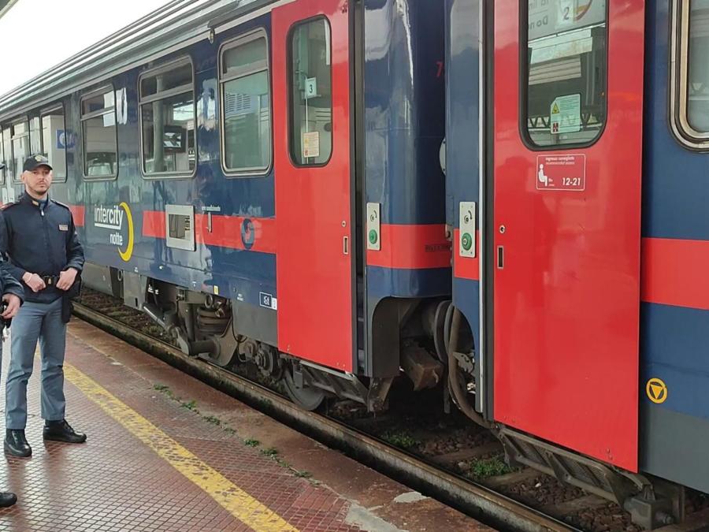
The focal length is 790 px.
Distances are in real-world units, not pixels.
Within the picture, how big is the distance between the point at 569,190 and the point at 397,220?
1.23 metres

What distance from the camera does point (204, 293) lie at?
698cm

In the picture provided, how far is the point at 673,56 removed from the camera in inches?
116

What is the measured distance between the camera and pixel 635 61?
3062 millimetres

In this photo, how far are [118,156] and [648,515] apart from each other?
6.27 m

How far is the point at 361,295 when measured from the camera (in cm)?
465

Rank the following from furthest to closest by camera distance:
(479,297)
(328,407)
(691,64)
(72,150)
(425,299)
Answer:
(72,150) > (328,407) > (425,299) > (479,297) > (691,64)

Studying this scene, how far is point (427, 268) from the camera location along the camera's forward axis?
14.4ft

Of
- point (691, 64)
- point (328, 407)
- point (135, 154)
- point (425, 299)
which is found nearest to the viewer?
point (691, 64)

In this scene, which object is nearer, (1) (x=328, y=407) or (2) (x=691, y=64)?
(2) (x=691, y=64)

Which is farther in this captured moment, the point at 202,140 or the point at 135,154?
the point at 135,154

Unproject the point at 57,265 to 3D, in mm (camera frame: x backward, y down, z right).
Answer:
(-5090, -5, -1942)

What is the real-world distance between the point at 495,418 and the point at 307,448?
1.75 metres

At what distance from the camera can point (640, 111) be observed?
9.99ft

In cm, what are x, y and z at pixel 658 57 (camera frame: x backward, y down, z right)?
(-300, -77, 112)

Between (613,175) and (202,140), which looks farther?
(202,140)

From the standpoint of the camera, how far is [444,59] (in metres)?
4.21

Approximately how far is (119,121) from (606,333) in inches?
236

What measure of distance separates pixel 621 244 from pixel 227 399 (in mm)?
3945

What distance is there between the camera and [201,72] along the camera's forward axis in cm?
624

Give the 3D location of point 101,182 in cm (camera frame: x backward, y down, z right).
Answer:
(-857, -92, -278)

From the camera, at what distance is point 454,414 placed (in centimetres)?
598

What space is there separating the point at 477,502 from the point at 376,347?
3.30 feet
